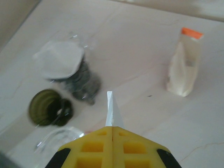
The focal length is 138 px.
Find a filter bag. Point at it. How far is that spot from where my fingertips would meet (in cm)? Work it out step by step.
Where the fingertips would meet: at (113, 133), depth ≈ 9.4 cm
Filter bag: at (183, 62), depth ≈ 34.8 cm
Ahead = object depth - fingertip depth = 34.8 - 9.4 = 25.4 cm
Right of the fingertips ≈ 18.4 cm
Down from the fingertips ≈ -8.7 cm
Total distance = √(ahead² + right² + down²) = √(25.4² + 18.4² + (-8.7)²) = 32.5 cm
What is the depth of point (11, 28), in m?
0.69
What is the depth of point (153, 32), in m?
0.51
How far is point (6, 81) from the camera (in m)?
0.53
